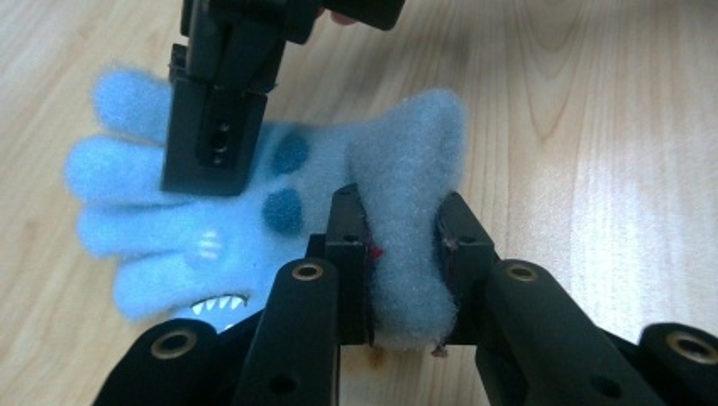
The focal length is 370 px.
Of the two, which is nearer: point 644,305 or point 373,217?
point 373,217

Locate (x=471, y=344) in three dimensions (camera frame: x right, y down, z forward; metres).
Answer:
(0.023, 0.029, 0.076)

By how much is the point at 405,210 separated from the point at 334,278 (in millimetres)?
27

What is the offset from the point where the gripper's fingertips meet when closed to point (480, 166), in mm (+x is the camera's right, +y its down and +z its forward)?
(36, -21, 26)

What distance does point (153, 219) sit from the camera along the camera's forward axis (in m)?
0.12

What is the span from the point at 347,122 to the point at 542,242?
3.60 inches

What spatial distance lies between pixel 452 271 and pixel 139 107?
98 millimetres

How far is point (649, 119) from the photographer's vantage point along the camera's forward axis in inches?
5.23

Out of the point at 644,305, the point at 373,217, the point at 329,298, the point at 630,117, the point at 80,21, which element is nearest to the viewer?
the point at 329,298

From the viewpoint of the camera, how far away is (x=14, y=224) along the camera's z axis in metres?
0.18

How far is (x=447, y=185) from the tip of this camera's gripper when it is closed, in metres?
0.03

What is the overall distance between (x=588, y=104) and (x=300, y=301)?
138 mm

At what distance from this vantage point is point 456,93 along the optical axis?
6.15 inches

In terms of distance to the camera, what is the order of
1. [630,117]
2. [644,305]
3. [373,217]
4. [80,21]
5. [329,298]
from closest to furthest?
[329,298] → [373,217] → [644,305] → [630,117] → [80,21]

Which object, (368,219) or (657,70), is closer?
(368,219)

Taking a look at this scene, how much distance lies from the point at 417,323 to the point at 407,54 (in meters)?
0.14

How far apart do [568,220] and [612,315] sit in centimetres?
3.2

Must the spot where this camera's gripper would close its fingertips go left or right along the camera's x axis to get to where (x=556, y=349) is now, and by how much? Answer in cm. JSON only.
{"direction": "right", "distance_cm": 1.8}

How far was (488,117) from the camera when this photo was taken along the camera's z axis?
0.484 ft

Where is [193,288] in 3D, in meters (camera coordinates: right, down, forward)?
(-0.045, 0.023, 0.101)

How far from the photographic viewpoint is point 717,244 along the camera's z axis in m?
0.11

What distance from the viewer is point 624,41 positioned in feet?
0.49

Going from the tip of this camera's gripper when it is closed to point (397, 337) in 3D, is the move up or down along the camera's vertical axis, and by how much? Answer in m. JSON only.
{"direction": "down", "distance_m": 0.021}

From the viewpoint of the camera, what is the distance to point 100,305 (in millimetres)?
150

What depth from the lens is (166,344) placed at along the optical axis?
0.06 m

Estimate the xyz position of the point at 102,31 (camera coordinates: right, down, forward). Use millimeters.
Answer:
(-169, -114, 241)
